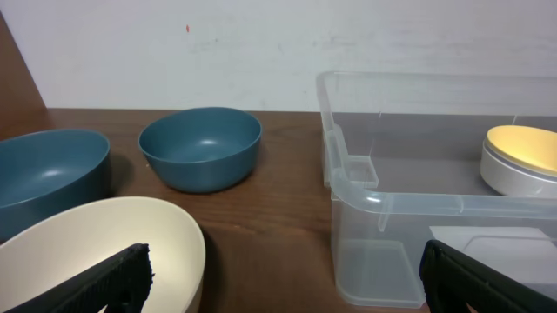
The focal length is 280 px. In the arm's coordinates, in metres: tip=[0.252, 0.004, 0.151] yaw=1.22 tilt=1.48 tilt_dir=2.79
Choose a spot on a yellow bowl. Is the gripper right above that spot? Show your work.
Yellow bowl: at (525, 143)
Spot straight below the gripper: below the picture
Offset right in the picture ≈ 0.305 m
Offset up in the picture ≈ 0.243 m
Picture right, in the arm's axes = (cos(yaw), sin(yaw)) = (cos(1.22), sin(1.22)) = (0.344, 0.939)
Picture up, in the arm's axes = (-sin(yaw), cos(yaw)) = (-0.939, 0.344)
Move = offset right * picture right + offset up * picture up = 0.305 * (0.344, 0.939) + 0.243 * (-0.939, 0.344) = (-0.123, 0.370) m
Target = tip + move = (0.252, 0.004) + (-0.123, 0.370) = (0.129, 0.374) m
Length of the move = sqrt((-0.123)^2 + 0.370^2) = 0.390 m
Lined up (within 0.02 m)? 0.390 >= 0.02, so no
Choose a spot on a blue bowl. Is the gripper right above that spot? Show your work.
Blue bowl: at (200, 143)
Spot straight below the gripper: below the picture
Offset right in the picture ≈ -0.129 m
Offset up in the picture ≈ 0.348 m
Picture right, in the arm's axes = (cos(yaw), sin(yaw)) = (cos(1.22), sin(1.22)) = (0.344, 0.939)
Picture up, in the arm's axes = (-sin(yaw), cos(yaw)) = (-0.939, 0.344)
Move = offset right * picture right + offset up * picture up = -0.129 * (0.344, 0.939) + 0.348 * (-0.939, 0.344) = (-0.371, -0.001) m
Target = tip + move = (0.252, 0.004) + (-0.371, -0.001) = (-0.119, 0.003) m
Length of the move = sqrt((-0.371)^2 + (-0.001)^2) = 0.371 m
Lined up (within 0.02 m)? 0.371 >= 0.02, so no
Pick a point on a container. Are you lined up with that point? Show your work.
Container: at (409, 122)
Spot straight below the gripper: below the picture
Offset right in the picture ≈ 0.188 m
Offset up in the picture ≈ 0.312 m
Picture right, in the arm's axes = (cos(yaw), sin(yaw)) = (cos(1.22), sin(1.22)) = (0.344, 0.939)
Picture up, in the arm's axes = (-sin(yaw), cos(yaw)) = (-0.939, 0.344)
Move = offset right * picture right + offset up * picture up = 0.188 * (0.344, 0.939) + 0.312 * (-0.939, 0.344) = (-0.228, 0.284) m
Target = tip + move = (0.252, 0.004) + (-0.228, 0.284) = (0.024, 0.288) m
Length of the move = sqrt((-0.228)^2 + 0.284^2) = 0.364 m
Lined up (within 0.02 m)? 0.364 >= 0.02, so no
